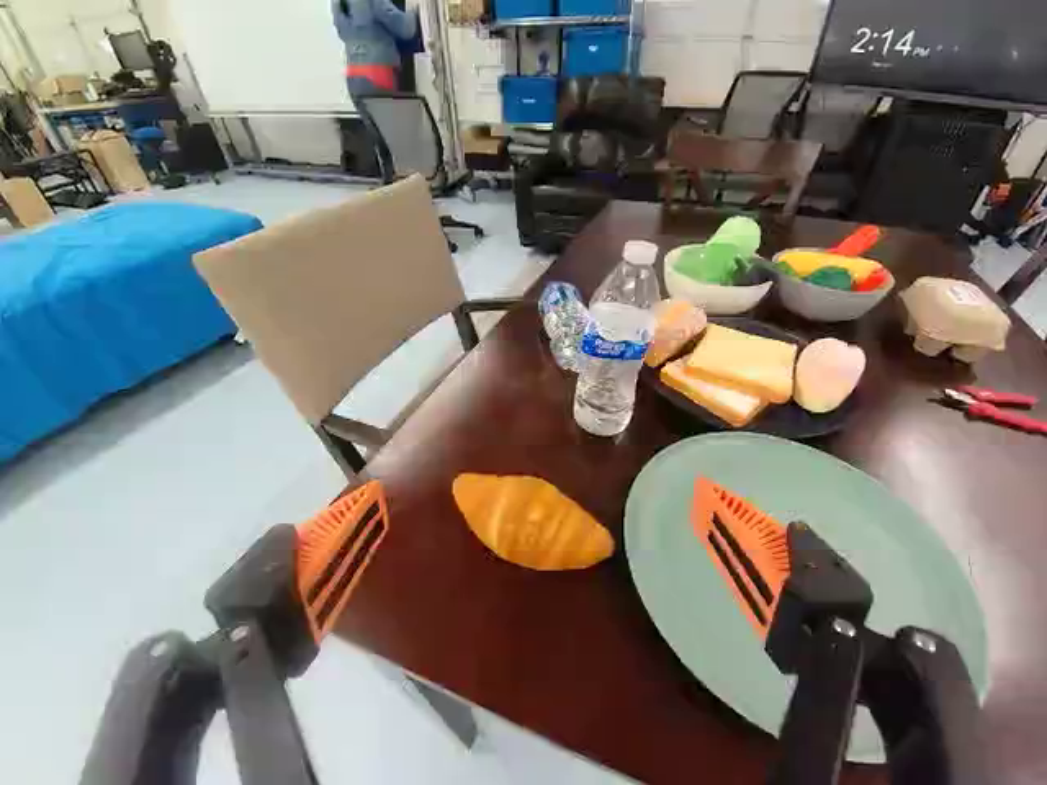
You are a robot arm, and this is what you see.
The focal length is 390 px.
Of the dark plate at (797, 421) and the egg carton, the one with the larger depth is the egg carton.
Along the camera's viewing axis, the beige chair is 26.9 in out.
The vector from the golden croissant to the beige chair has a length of 24.1 in.
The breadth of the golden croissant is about 2.7 in.
